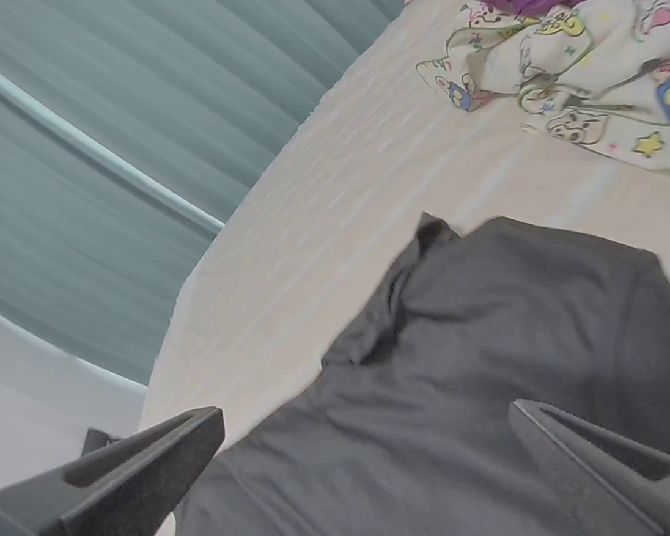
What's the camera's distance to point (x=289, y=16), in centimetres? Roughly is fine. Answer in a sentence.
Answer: The z-distance from the camera to point (x=289, y=16) is 110 cm.
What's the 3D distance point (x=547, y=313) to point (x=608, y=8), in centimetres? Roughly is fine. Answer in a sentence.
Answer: The straight-line distance between point (x=547, y=313) and point (x=608, y=8) is 22 cm.
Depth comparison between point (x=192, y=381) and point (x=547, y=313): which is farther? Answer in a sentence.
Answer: In terms of distance to the camera, between point (x=192, y=381) and point (x=547, y=313) the larger belongs to point (x=192, y=381).
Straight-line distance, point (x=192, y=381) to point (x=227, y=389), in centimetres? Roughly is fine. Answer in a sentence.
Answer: From point (x=192, y=381) to point (x=227, y=389) it is 22 cm.
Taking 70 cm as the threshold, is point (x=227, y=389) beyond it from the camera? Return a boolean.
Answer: False
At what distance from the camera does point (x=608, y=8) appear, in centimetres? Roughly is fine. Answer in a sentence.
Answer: Point (x=608, y=8) is at a depth of 13 cm.
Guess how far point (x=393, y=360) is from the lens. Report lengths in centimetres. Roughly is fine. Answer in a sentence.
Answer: The camera's distance to point (x=393, y=360) comes out to 23 cm.
